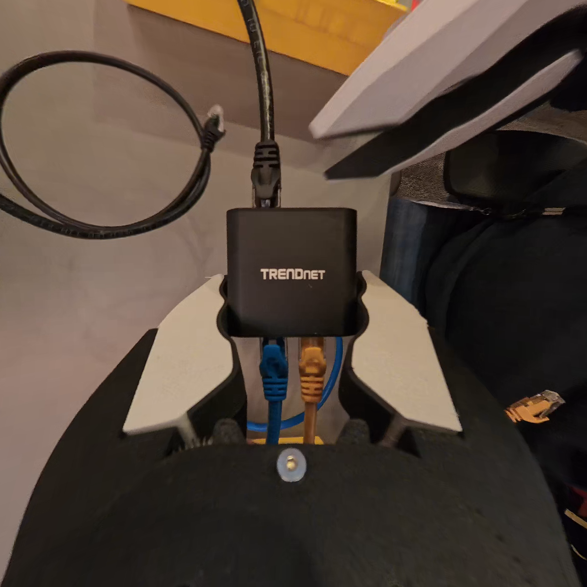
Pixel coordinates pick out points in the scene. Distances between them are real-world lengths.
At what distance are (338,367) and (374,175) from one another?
27.3 cm

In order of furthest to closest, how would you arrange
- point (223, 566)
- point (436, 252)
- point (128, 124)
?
point (436, 252), point (128, 124), point (223, 566)

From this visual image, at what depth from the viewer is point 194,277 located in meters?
0.30

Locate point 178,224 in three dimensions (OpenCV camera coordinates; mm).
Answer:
(-136, -81, 291)

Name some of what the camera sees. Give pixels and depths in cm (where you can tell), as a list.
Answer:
- orange cord (312, 371)
- loose orange plug (533, 409): 25.4 cm
- black cord (265, 171)
- small black switch (292, 273): 9.6 cm
- blue cord (273, 368)

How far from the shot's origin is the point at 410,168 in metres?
1.10

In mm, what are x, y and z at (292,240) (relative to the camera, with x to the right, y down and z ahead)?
(-1, -21, 96)

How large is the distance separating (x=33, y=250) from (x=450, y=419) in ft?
1.26

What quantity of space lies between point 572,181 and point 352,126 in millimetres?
328

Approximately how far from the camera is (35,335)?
0.890 ft

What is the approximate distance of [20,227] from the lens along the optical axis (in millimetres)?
259

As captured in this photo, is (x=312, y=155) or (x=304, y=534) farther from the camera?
(x=312, y=155)

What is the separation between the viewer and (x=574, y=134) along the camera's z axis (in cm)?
125.6

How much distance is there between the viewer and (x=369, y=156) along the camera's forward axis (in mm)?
104

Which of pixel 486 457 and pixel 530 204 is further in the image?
pixel 530 204

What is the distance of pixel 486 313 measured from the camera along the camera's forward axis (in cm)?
28.6

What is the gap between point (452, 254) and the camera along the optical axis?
1.094ft

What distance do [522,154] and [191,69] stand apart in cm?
40.4
